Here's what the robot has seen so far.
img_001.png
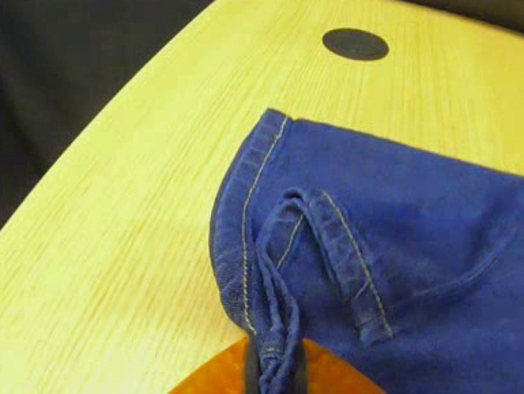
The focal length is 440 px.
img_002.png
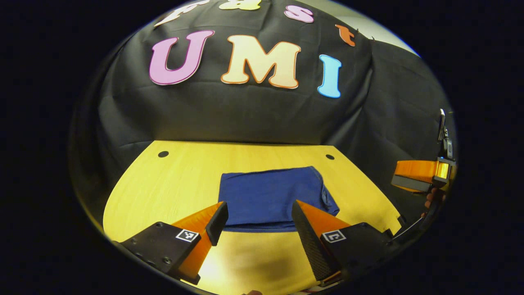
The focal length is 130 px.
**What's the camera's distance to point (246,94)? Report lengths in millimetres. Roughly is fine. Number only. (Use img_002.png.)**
489

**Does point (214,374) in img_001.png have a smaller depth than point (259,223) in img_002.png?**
yes

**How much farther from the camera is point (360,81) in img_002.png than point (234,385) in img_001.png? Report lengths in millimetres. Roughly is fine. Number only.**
383

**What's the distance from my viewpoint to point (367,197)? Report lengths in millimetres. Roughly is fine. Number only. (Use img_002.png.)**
384

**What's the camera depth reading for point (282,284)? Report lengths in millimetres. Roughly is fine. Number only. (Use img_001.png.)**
160

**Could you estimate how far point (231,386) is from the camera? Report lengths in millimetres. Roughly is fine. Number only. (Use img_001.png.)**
112

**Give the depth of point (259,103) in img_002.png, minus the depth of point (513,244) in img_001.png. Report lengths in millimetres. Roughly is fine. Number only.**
346

